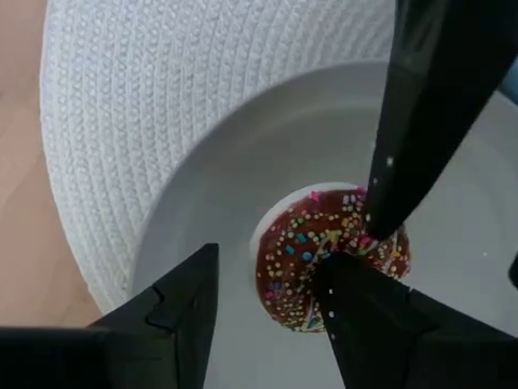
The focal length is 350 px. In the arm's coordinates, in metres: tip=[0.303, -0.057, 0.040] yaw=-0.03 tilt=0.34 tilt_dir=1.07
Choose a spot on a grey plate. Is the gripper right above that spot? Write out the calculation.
Grey plate: at (199, 185)
Going straight down, the gripper lands at: (256, 259)
Offset right in the picture ~ -0.016 m
Offset up in the picture ~ 0.023 m
Picture right, in the arm's axes = (cos(yaw), sin(yaw)) = (cos(-0.03), sin(-0.03)) = (1.000, -0.030)
Picture up, in the arm's axes = (-sin(yaw), cos(yaw)) = (0.030, 1.000)
Move = offset right * picture right + offset up * picture up = -0.016 * (1.000, -0.030) + 0.023 * (0.030, 1.000) = (-0.015, 0.023) m
Goal = tip + move = (0.303, -0.057) + (-0.015, 0.023) = (0.288, -0.034) m
Distance to move = sqrt((-0.015)**2 + 0.023**2) = 0.027 m
Lined up (within 0.02 m)? 0.027 >= 0.02, so no
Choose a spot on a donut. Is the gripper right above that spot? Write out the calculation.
Donut: at (324, 254)
Going straight down, the gripper lands at: (256, 259)
Offset right in the picture ~ 0.014 m
Offset up in the picture ~ 0.004 m
Picture right, in the arm's axes = (cos(yaw), sin(yaw)) = (cos(-0.03), sin(-0.03)) = (1.000, -0.030)
Picture up, in the arm's axes = (-sin(yaw), cos(yaw)) = (0.030, 1.000)
Move = offset right * picture right + offset up * picture up = 0.014 * (1.000, -0.030) + 0.004 * (0.030, 1.000) = (0.014, 0.004) m
Goal = tip + move = (0.303, -0.057) + (0.014, 0.004) = (0.317, -0.053) m
Distance to move = sqrt(0.014**2 + 0.004**2) = 0.015 m
Lined up (within 0.02 m)? 0.015 < 0.02, so yes
